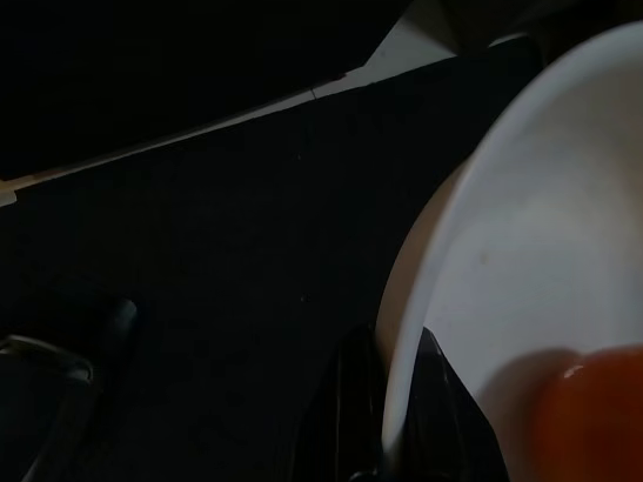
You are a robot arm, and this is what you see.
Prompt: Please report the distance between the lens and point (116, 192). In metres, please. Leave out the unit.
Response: 0.644

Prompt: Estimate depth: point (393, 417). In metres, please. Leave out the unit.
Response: 0.072

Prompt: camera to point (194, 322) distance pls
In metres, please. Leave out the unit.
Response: 0.645

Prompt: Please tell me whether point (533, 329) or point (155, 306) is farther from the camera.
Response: point (155, 306)

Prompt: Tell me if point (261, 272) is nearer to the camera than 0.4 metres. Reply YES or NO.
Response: NO

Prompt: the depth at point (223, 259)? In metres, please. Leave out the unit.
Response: 0.667

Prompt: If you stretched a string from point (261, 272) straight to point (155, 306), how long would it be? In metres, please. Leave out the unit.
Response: 0.148

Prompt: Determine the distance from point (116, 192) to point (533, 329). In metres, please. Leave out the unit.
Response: 0.620

